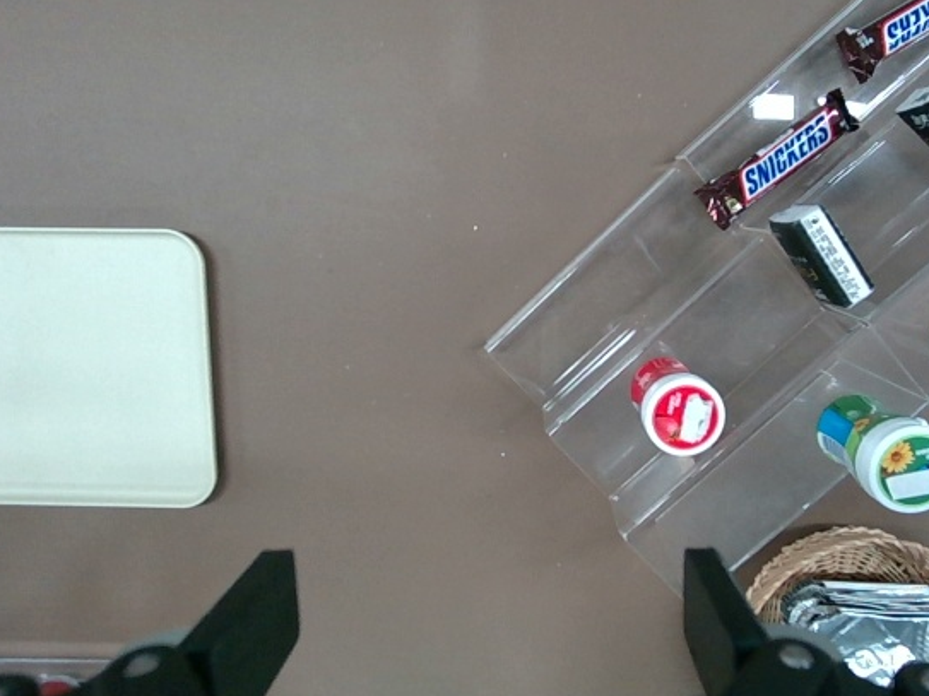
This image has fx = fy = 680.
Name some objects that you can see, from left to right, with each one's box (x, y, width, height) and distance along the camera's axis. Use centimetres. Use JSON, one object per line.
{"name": "white red-lidded jar", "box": [631, 357, 94, 100], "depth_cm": 40.4}
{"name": "chocolate candy bar", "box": [695, 89, 164, 140], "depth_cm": 50.4}
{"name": "small black box", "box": [768, 205, 106, 103], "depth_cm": 43.4}

